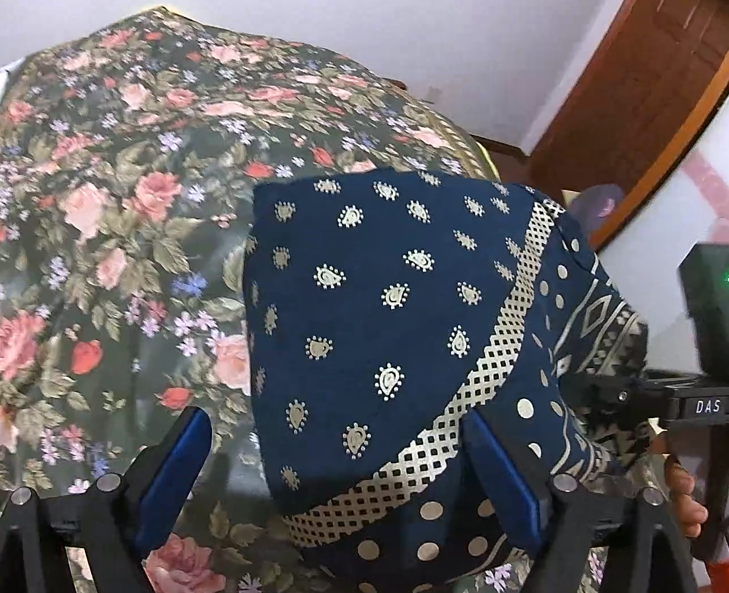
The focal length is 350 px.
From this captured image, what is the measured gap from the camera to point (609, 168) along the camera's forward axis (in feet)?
4.827

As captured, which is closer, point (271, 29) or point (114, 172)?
point (114, 172)

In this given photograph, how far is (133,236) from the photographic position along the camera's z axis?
22.5 centimetres

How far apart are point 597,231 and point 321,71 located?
1137 millimetres

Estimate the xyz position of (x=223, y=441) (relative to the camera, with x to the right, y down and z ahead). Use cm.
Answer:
(-7.6, 7.8, 16.6)

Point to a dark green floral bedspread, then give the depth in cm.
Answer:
(70, 268), 21.1 cm

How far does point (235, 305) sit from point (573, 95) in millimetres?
2291

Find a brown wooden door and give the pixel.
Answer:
(642, 82)

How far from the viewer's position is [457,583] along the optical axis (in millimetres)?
134

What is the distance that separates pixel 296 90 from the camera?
38.4cm

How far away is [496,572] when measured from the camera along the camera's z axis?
0.137 metres

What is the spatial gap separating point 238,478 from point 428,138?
0.448 metres

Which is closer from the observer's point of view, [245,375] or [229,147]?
[245,375]

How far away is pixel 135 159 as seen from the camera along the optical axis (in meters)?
0.241

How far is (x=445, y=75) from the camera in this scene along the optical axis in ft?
4.819

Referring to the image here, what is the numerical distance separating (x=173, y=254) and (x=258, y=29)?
1.300 metres

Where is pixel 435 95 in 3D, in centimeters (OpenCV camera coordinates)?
(38.2, -104.1, 157.0)

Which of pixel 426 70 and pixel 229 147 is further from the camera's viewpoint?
pixel 426 70

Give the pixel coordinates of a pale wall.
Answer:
(312, 2)

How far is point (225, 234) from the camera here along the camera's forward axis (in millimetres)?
238
